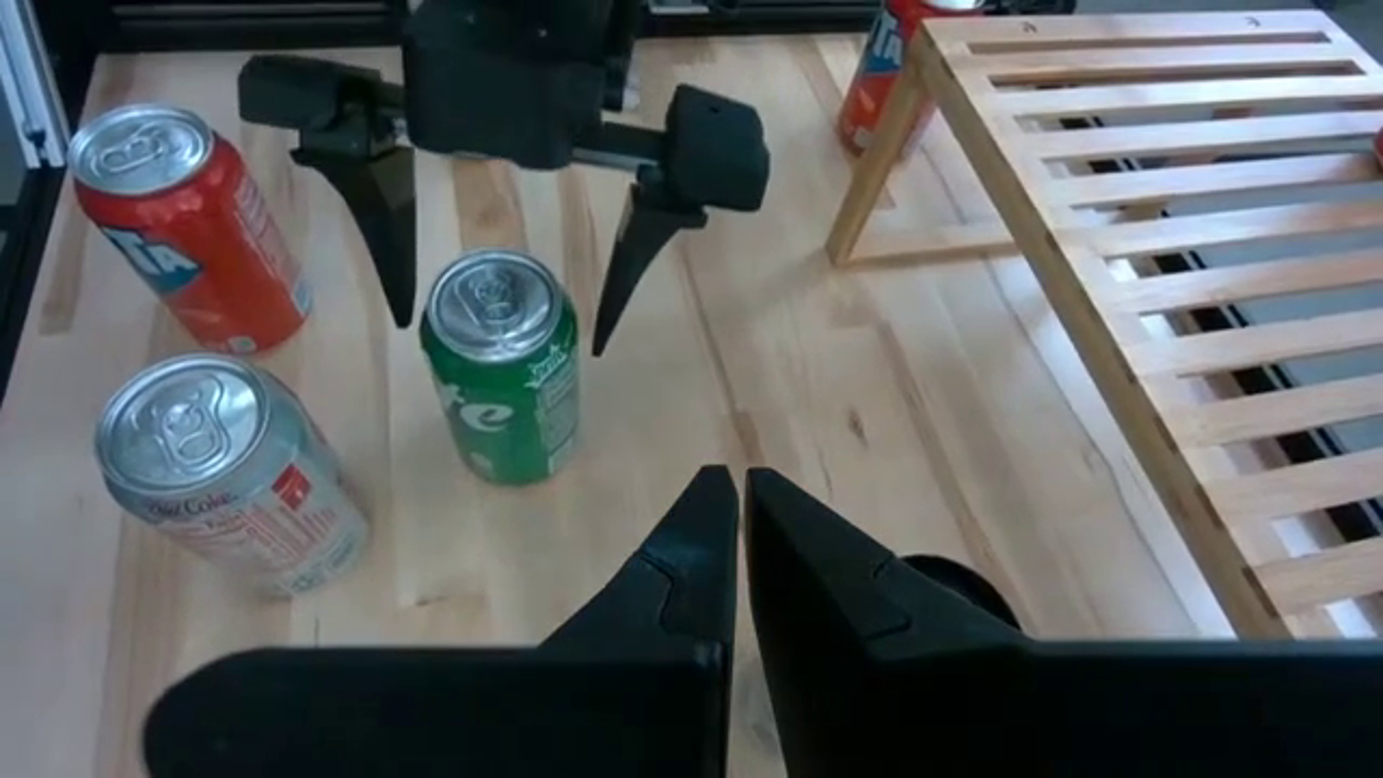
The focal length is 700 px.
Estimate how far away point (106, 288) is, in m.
0.398
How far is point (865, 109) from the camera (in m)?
0.507
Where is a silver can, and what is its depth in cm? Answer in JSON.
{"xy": [217, 465], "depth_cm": 23.8}
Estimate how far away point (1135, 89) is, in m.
0.332
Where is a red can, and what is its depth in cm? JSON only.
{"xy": [184, 227], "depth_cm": 30.4}
